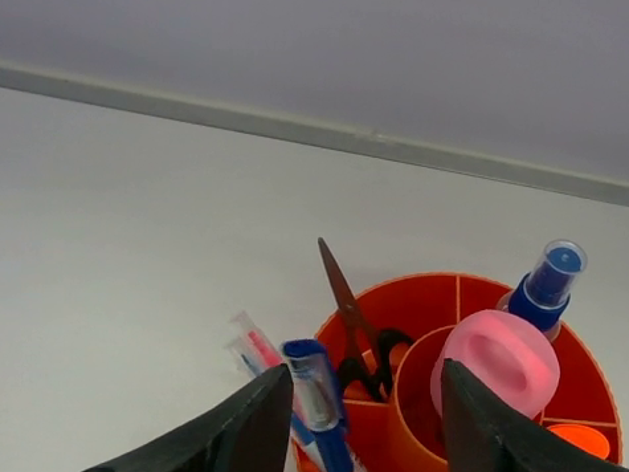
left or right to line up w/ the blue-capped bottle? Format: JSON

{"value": "right"}

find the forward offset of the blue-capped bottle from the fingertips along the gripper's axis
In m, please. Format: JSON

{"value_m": 0.044}

